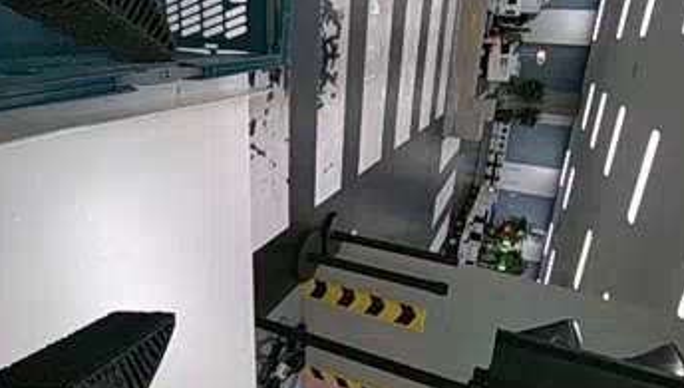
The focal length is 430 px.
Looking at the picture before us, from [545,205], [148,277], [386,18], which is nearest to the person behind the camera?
[148,277]

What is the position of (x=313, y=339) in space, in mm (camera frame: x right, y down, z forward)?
(-123, 619, 1846)

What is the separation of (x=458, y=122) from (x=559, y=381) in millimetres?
5377

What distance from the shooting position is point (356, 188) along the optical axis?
3.416 m

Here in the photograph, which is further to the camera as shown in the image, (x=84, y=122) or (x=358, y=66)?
(x=358, y=66)

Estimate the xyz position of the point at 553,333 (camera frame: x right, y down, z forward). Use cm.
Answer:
(85.6, 56.3, 175.1)

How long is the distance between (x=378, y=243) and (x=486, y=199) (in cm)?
1031.5

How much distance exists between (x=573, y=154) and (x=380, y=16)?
10885 millimetres

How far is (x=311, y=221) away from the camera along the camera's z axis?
2738 mm

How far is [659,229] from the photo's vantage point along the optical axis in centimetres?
469.2

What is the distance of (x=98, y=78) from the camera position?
9.28 inches

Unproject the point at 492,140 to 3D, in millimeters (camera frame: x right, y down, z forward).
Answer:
(5045, -1819, 14510)

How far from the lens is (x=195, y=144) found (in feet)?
1.768

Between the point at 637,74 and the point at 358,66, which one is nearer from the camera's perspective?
the point at 358,66

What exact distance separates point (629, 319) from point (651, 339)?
6.62 inches

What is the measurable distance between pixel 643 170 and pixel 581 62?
30.096ft

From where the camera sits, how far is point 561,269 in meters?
10.194

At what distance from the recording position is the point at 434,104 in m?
5.525

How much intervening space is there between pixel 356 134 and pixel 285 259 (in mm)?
1152

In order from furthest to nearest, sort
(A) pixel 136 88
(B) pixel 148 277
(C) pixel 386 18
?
(C) pixel 386 18 > (B) pixel 148 277 > (A) pixel 136 88

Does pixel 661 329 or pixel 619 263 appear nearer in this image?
pixel 661 329

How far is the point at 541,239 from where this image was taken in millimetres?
13648

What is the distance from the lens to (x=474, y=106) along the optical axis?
24.342 feet
